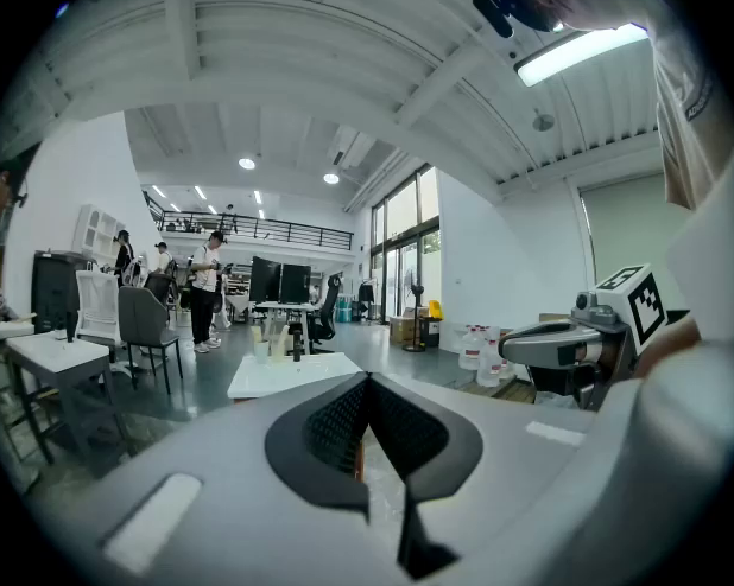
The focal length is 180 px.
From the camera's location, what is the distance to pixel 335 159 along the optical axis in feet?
13.473

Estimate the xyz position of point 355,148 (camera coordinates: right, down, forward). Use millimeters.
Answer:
(-301, -3943, 4100)

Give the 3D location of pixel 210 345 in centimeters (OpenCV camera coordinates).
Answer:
(-227.4, 78.4, 208.0)

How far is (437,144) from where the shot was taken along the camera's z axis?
1.489 meters

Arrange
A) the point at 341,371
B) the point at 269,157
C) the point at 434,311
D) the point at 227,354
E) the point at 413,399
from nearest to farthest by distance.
1. the point at 413,399
2. the point at 341,371
3. the point at 227,354
4. the point at 434,311
5. the point at 269,157

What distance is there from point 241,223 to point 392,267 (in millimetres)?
5325

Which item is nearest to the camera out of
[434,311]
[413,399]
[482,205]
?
[413,399]

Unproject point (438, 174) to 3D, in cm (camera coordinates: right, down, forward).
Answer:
(153.3, -250.9, 325.7)

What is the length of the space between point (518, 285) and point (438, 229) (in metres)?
2.216

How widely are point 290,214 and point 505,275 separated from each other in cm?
655.1

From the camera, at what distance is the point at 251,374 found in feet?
2.295

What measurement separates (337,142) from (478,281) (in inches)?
187.53

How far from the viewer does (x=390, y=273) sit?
529.0cm

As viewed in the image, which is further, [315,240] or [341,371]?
[315,240]

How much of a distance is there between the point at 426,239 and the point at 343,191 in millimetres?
4019

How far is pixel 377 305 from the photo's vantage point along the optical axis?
5591mm

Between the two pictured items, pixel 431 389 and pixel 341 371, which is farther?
pixel 341 371

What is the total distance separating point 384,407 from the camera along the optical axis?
89 mm

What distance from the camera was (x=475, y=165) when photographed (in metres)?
1.812

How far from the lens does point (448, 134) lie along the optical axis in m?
1.419

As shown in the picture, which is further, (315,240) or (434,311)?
(315,240)

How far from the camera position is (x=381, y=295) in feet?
17.795

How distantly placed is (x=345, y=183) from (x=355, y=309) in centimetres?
469.9
